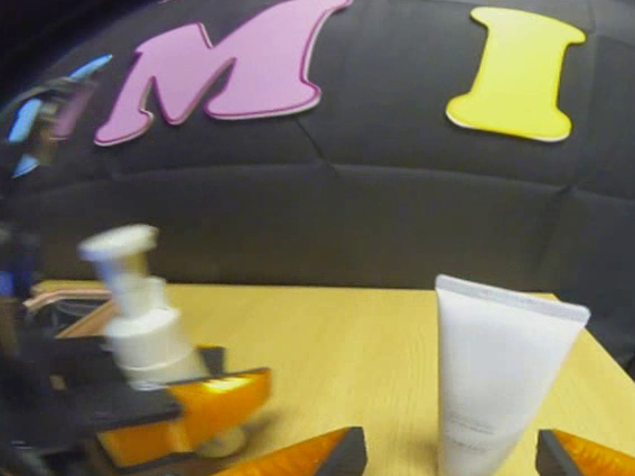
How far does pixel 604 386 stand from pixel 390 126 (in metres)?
0.408

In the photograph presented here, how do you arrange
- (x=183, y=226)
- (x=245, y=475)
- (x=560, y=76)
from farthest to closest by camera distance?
1. (x=183, y=226)
2. (x=560, y=76)
3. (x=245, y=475)

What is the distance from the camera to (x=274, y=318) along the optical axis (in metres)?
0.422

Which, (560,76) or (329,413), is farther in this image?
(560,76)

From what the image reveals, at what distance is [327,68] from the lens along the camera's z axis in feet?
1.377

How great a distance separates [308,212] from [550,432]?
0.411 meters

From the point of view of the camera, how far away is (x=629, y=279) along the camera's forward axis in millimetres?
400

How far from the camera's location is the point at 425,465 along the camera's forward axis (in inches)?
6.95

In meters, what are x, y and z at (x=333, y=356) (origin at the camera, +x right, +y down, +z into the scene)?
(0.011, 0.127, 0.327)

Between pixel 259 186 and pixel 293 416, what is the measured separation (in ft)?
1.083

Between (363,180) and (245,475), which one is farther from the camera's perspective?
(363,180)

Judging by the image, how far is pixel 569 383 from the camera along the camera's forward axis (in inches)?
9.09

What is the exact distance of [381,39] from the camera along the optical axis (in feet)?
1.306

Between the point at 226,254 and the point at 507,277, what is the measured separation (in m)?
0.411

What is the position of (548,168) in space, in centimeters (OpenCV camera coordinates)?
(28.7, -11.8, 39.3)

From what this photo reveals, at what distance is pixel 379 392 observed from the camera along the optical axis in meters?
0.262

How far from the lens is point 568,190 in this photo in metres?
0.393
